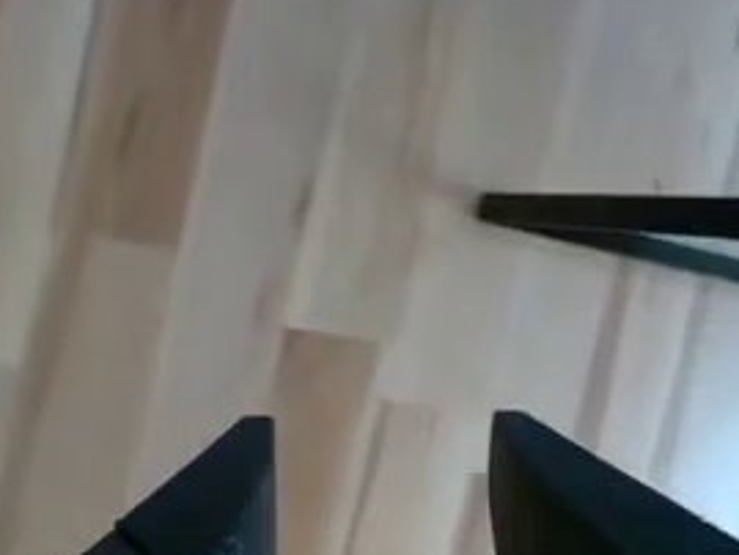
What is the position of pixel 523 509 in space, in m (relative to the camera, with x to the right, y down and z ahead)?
(0.015, 0.024, 0.091)

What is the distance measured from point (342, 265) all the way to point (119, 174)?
8.7 cm

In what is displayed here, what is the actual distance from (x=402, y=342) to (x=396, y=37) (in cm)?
11.3

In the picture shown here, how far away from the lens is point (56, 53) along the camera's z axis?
0.282 m

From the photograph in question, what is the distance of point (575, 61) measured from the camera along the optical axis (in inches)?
14.08

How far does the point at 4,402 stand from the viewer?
0.288 m

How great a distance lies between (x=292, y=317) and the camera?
32.5cm

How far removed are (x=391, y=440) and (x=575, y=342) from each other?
0.089 metres

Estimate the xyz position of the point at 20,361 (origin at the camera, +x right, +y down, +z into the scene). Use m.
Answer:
(-0.117, 0.028, 0.289)

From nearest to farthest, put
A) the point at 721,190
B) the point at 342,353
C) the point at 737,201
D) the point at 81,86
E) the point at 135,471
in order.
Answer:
the point at 737,201 → the point at 81,86 → the point at 135,471 → the point at 342,353 → the point at 721,190

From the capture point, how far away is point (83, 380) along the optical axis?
298mm

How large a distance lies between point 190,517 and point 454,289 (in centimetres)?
28.0

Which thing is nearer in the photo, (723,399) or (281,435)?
(281,435)

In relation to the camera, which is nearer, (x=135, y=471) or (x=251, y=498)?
(x=251, y=498)

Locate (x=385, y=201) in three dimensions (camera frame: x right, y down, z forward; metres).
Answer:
(0.005, -0.028, 0.334)

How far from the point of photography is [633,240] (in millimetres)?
378

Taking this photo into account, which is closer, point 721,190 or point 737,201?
point 737,201

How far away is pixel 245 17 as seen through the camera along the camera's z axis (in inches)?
12.01

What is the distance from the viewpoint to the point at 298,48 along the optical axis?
1.029ft

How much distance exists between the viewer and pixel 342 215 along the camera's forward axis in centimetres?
32.8

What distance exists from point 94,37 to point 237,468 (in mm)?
236

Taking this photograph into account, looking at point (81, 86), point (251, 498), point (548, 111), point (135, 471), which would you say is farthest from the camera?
point (548, 111)
